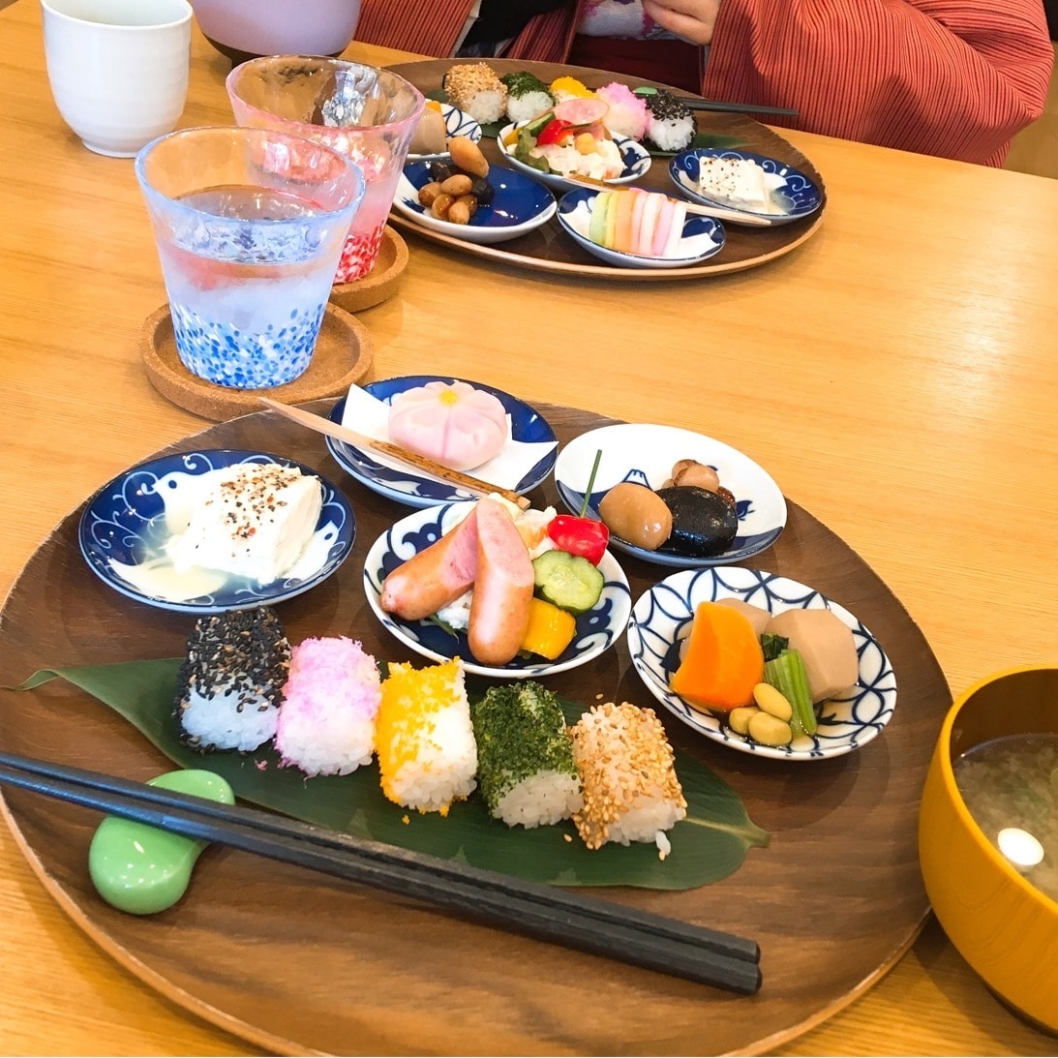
**Are the camera and the wooden skewer @ x=395, y=452 less than 100 centimeters apart? Write 1 for yes and 0 for no.**
1

**Relative to the camera, is the pink glass cup @ x=340, y=125 farther off than the small blue dish @ x=164, y=514? Write 1 for yes and 0 for no.**
1

**i need the depth for the spot at pixel x=333, y=850**
51.2 centimeters.

**Give the 3D distance separating the wooden skewer @ x=395, y=452 and the cork coaster @ x=228, y=402.**
7.9 centimeters.

**The cork coaster @ x=228, y=402: more than 45 centimeters from the lens or not? Write 1 for yes and 0 for no.**
1

**please estimate depth for the spot at pixel x=1028, y=523**
71.1 centimeters.

**Tell me the distance from the viewpoint to the spot at pixel x=90, y=524.**
60.4 centimeters.

